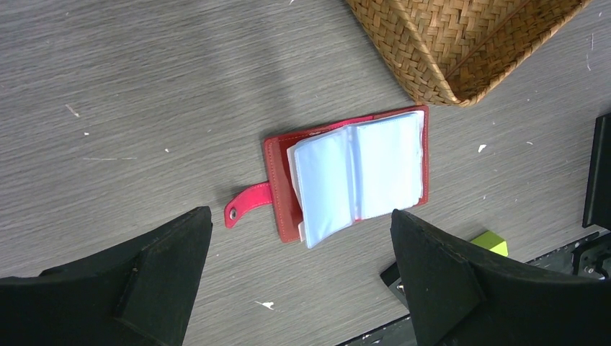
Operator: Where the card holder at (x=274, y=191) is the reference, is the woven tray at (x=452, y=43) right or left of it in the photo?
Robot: right
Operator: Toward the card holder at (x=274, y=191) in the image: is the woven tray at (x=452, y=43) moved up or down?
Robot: down
